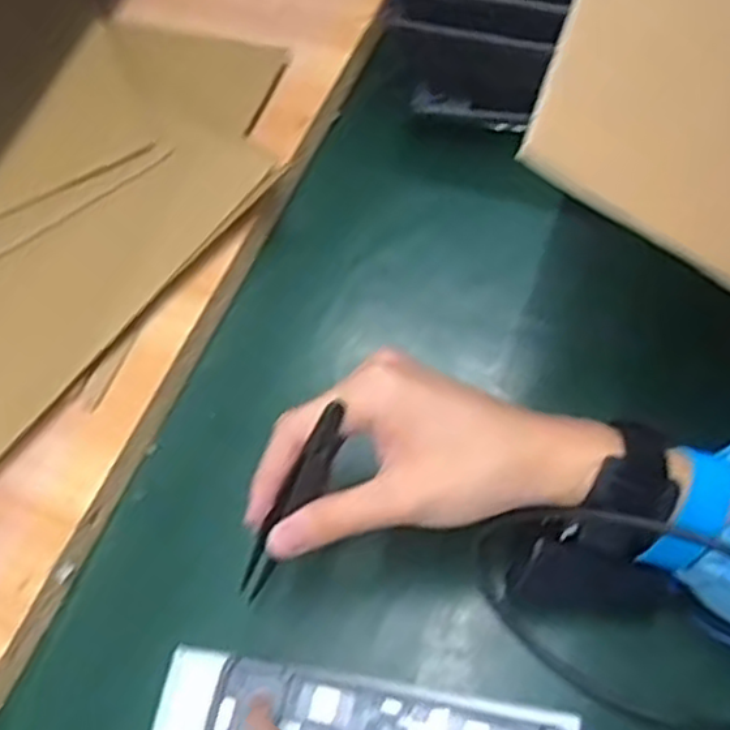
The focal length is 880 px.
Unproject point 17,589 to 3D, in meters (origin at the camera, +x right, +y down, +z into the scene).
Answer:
(-0.172, 0.111, 0.441)

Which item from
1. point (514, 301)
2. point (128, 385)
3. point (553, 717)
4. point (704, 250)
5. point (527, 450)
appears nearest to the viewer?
point (527, 450)

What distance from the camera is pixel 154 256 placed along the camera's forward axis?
0.515 metres

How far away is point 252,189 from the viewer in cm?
52.5

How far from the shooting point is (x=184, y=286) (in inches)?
20.13

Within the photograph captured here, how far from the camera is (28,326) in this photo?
0.502m

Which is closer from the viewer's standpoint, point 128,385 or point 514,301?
point 128,385

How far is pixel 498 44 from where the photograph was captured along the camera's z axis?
19.63 inches

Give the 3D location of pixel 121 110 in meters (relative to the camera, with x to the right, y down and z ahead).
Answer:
(-0.150, -0.158, 0.548)

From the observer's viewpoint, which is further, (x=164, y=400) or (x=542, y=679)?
(x=164, y=400)

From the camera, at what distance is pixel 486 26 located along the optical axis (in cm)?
49.0

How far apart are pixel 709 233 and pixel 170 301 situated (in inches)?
14.27

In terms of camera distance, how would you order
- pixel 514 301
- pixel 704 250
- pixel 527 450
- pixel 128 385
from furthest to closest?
1. pixel 704 250
2. pixel 514 301
3. pixel 128 385
4. pixel 527 450

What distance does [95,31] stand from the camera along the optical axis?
593 millimetres

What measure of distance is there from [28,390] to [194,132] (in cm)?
18.2

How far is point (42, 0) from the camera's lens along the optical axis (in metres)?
0.654

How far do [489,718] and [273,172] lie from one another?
1.070 ft

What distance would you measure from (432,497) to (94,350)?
0.747ft

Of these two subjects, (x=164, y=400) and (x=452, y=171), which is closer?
(x=164, y=400)

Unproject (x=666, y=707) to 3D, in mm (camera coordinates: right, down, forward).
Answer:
(143, 162, 412)

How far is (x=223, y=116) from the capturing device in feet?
1.769

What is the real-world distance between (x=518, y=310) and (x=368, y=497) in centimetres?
20.3
